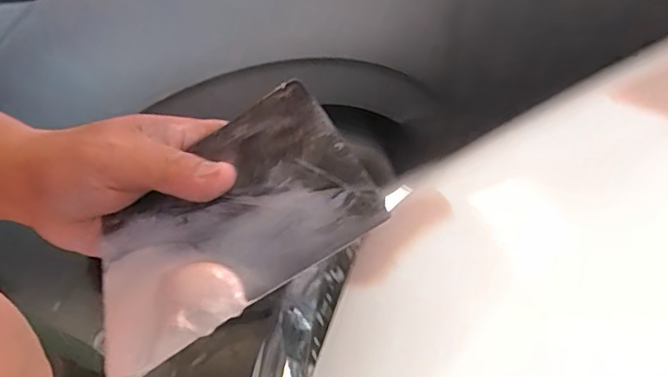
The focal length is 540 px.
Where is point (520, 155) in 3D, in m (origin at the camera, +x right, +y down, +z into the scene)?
(0.211, -0.037, 0.621)

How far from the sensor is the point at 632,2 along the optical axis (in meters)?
1.291

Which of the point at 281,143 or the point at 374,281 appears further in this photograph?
the point at 374,281

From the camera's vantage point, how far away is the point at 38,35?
5.005 feet

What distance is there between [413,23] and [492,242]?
3.004 feet

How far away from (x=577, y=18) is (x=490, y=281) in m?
1.033

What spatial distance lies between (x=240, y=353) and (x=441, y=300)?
1.049 m

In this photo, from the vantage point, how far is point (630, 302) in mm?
517

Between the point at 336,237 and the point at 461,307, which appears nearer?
the point at 336,237

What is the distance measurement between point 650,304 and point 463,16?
1010 millimetres

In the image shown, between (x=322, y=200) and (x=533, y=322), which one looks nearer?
(x=322, y=200)

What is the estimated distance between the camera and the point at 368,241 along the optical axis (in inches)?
25.43

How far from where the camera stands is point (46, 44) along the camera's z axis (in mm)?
1561

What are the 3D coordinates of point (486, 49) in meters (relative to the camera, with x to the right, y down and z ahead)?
(0.408, -0.373, 1.461)

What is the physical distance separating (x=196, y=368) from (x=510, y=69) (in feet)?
3.921

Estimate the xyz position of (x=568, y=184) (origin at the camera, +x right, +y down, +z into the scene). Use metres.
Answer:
(0.244, -0.004, 0.572)

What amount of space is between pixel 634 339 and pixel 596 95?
30.0 cm

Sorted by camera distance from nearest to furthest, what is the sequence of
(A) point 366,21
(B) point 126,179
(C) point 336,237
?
(C) point 336,237 → (B) point 126,179 → (A) point 366,21

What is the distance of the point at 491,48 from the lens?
1.459 meters

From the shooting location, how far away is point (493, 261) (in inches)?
22.67

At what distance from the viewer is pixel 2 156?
0.274m

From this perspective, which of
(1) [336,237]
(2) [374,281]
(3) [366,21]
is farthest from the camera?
(3) [366,21]

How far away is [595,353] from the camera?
518 millimetres
